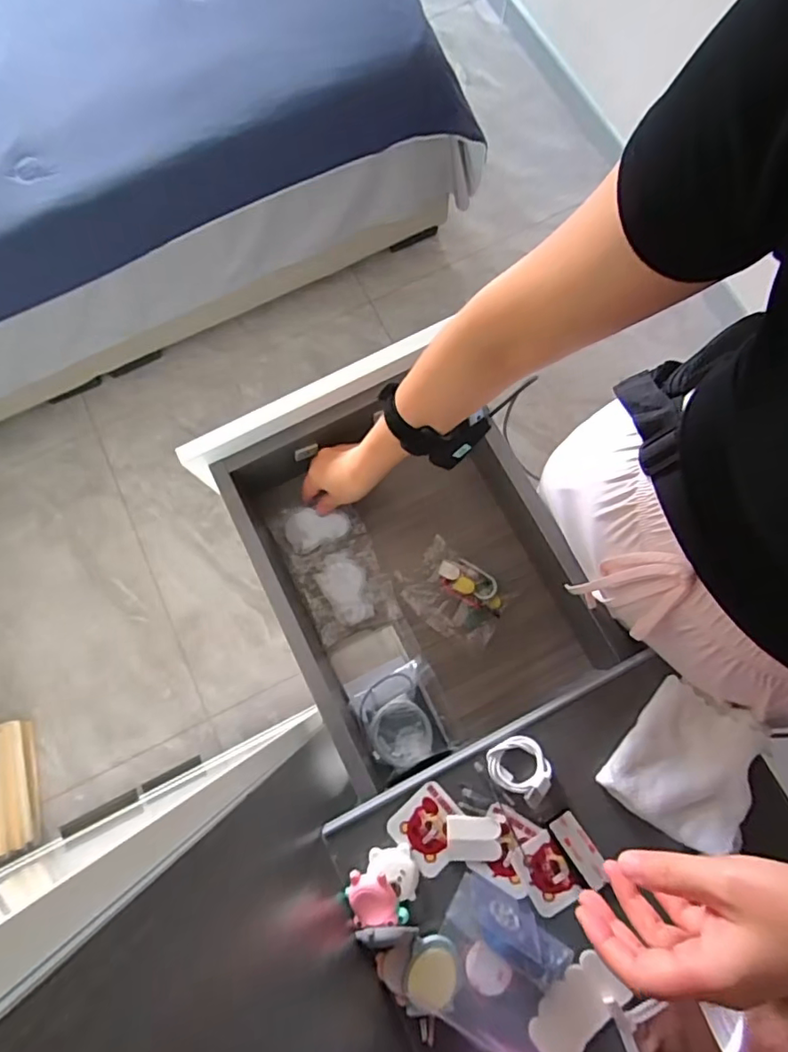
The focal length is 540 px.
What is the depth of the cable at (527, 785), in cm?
45.3
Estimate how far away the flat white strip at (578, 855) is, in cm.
44.2
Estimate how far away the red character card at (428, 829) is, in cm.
45.7
